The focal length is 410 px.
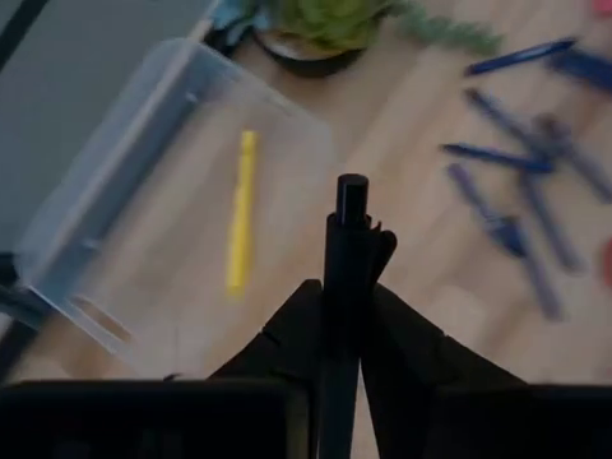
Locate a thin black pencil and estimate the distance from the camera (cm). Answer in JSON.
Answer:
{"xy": [343, 276], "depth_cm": 9.2}

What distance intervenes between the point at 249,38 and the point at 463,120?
0.187 m

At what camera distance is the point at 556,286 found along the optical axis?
1.040 feet

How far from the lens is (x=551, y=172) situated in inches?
12.62

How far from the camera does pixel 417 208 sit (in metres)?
0.328

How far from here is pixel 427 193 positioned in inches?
12.93

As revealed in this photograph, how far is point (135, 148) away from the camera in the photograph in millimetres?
328

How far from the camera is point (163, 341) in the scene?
1.111 ft

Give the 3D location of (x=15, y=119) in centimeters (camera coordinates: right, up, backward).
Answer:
(-88.0, 33.4, -124.8)

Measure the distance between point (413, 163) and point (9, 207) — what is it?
4.381 feet

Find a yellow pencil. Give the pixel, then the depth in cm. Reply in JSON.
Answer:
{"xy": [239, 212], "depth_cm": 33.4}

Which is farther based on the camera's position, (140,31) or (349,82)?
(140,31)

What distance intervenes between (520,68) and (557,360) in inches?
9.10

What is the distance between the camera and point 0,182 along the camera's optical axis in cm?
124.3

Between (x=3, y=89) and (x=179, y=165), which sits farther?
(x=3, y=89)

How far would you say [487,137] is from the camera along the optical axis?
0.326 metres

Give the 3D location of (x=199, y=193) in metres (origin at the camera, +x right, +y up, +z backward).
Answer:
(-0.088, 0.030, -0.341)

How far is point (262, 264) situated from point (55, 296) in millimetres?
172

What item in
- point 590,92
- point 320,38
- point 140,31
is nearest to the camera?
point 320,38
